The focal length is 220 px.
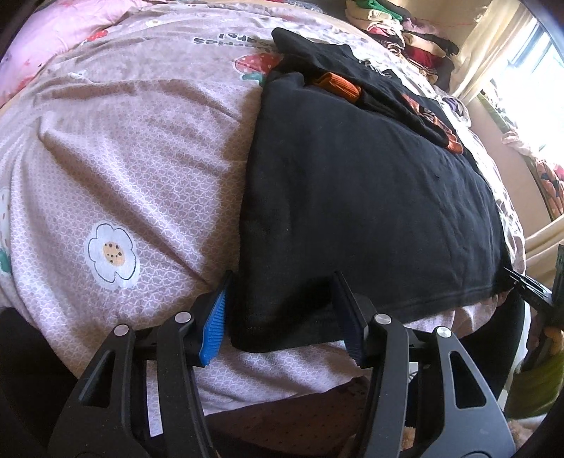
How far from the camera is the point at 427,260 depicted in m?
0.143

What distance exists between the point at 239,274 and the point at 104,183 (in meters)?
0.095

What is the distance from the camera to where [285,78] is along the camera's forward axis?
17.2 centimetres

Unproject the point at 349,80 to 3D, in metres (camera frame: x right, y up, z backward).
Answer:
(0.078, 0.167, -0.201)

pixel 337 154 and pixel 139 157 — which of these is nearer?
pixel 139 157

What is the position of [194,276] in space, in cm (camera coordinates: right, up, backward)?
(-4.4, -2.6, -10.0)

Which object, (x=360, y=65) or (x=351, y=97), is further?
(x=360, y=65)

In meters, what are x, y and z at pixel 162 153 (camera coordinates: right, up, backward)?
(-0.072, 0.043, -0.112)

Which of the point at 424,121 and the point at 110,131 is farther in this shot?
the point at 424,121

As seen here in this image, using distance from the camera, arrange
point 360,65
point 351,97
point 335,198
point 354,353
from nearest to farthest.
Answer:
point 354,353 → point 335,198 → point 351,97 → point 360,65

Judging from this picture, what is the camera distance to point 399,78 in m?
0.350

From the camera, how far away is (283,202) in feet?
0.388

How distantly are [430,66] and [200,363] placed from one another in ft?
7.253

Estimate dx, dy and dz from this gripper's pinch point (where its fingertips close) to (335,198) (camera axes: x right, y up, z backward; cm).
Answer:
(3.3, 5.1, -0.1)

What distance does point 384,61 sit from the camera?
48.9 centimetres

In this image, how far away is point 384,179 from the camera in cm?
15.5

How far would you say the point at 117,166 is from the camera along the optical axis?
9.8 cm

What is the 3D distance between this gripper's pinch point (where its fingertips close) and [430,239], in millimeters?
130

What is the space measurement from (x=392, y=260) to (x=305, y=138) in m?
0.102

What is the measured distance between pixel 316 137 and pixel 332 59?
0.642 feet

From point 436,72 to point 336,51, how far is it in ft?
6.090

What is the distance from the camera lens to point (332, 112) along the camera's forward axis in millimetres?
167

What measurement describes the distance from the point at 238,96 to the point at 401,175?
0.151 metres

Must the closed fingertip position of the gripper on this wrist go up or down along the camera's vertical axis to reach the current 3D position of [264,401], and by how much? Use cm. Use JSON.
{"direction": "down", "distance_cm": 8.7}

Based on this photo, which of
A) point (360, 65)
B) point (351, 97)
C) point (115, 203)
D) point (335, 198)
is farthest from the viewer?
point (360, 65)

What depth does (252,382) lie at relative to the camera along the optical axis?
0.103 metres

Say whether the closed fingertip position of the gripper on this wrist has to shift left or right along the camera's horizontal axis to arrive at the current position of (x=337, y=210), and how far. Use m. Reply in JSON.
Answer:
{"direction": "right", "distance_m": 0.034}
